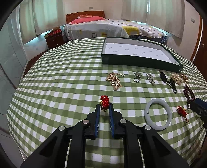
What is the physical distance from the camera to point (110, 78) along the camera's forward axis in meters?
0.19

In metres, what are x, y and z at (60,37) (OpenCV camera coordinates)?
(-1.096, -1.241, 1.471)

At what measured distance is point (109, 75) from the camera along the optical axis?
0.20 metres

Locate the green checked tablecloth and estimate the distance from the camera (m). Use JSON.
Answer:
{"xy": [58, 84], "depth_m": 0.190}

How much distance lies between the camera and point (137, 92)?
16.8cm

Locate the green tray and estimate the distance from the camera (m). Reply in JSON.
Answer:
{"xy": [136, 62], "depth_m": 0.216}

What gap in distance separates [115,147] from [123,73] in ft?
0.57

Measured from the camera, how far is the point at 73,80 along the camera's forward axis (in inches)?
7.71

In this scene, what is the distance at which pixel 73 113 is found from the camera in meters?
0.14

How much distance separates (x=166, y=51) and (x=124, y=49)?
0.24 m

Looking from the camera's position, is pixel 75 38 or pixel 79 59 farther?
pixel 75 38

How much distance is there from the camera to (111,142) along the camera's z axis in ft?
0.34

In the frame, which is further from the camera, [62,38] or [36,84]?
[62,38]

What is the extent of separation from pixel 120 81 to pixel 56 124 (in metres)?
0.17

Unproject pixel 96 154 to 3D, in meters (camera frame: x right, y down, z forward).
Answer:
(-0.013, 0.107, 0.090)

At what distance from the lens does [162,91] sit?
0.17m

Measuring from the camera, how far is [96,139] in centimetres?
10.8

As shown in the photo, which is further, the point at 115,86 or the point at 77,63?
the point at 77,63

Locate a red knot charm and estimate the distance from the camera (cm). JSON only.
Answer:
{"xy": [104, 101], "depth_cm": 11.0}

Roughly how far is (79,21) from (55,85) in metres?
2.04
